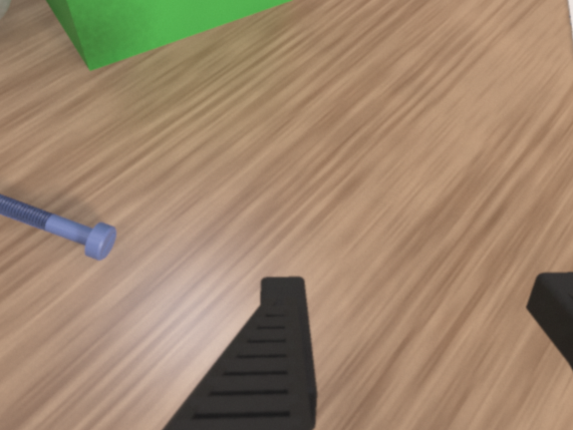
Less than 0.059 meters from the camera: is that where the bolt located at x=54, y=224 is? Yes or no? no
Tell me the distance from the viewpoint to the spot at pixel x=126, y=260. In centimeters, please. 14.1 centimeters
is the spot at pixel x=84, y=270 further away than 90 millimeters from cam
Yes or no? yes
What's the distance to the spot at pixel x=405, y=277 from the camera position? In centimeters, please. 15.7 centimeters
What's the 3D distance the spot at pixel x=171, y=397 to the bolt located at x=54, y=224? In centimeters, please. 6.2 centimeters
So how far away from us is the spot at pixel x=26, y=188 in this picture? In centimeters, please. 14.4 centimeters
